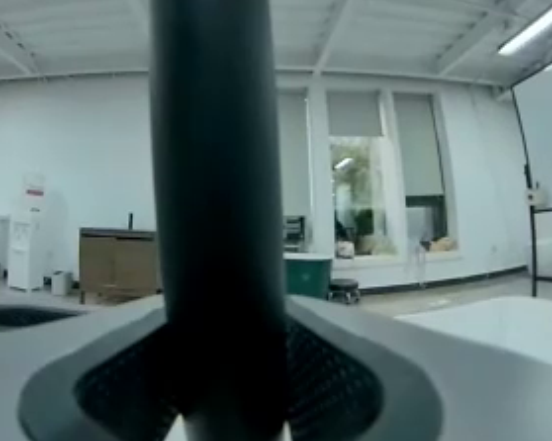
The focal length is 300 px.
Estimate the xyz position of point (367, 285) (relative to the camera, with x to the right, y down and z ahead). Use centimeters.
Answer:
(99.3, 73.1, 335.2)

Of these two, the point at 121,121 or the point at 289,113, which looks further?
the point at 289,113

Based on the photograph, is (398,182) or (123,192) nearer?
(123,192)

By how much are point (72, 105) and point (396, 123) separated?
4.020 meters

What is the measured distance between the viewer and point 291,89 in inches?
135.45

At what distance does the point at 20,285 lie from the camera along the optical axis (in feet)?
8.201

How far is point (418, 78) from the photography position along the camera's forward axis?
3496mm

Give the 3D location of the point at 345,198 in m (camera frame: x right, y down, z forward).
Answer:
(0.826, -0.242, 3.587)

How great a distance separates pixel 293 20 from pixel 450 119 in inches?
94.33

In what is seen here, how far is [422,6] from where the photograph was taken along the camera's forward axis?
229.0 centimetres

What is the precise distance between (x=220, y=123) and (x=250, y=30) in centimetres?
3.5

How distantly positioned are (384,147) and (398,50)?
1.187 metres

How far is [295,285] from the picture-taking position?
265.7cm

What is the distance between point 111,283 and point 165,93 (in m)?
2.944

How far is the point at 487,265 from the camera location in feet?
11.431

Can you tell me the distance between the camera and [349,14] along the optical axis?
2211 mm

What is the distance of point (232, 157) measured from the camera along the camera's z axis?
0.313 ft

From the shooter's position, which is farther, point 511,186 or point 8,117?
point 511,186

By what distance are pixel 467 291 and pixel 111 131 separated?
432.5cm

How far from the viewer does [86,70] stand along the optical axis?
277.4cm

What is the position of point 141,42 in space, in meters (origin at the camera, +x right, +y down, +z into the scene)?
(-1.457, -1.889, 2.650)
